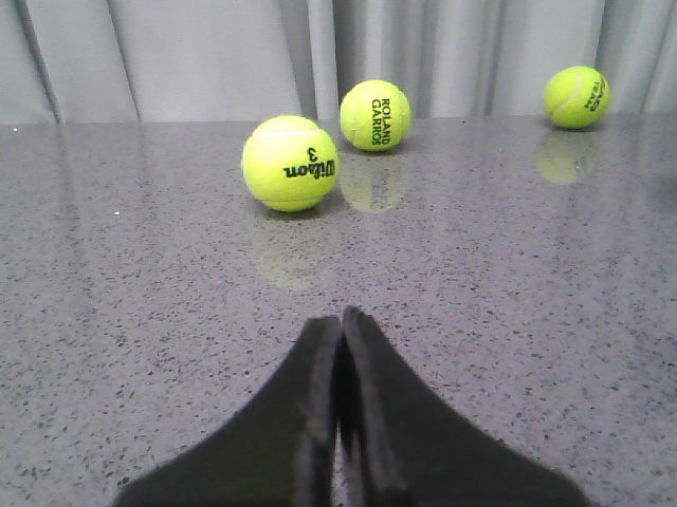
| more remote of the point at x=385, y=427 and the point at x=343, y=387 | The point at x=343, y=387. |
| distance to the point at x=83, y=470 minus distance to the point at x=370, y=439 | 10.8 centimeters. |
| lens-to-point at x=227, y=340 distance | 24.5 centimeters. |
| the point at x=502, y=455 distance from lens | 6.6 centimeters. |
| the point at x=570, y=306 / the point at x=370, y=439 distance | 22.4 centimeters. |
